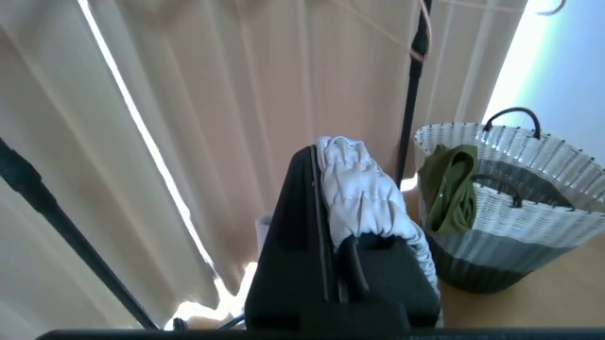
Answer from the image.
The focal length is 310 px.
Which is closer to the camera if you compare the spot at pixel <110, 306> and the spot at pixel <580, 275>?
spot at pixel <110, 306>

which is nearer, the spot at pixel <514, 202> or the spot at pixel <552, 282>
spot at pixel <514, 202>

Tell me the distance from the camera to the spot at pixel <443, 281>. I need it in cm. A rough figure will do. Number only.
104

Depth comparison between the spot at pixel <539, 161> and the spot at pixel <416, 36>: which is farther?
spot at pixel <539, 161>

How far do you reckon the spot at pixel <539, 161> is from the spot at pixel <580, 275> (cm)? A rough figure will do. Number only.
47

I need the actual distance from the spot at pixel <443, 281> to the spot at pixel <416, 36>, not the on-screen one. I need it in cm. A rough figure will do. Number only.
82

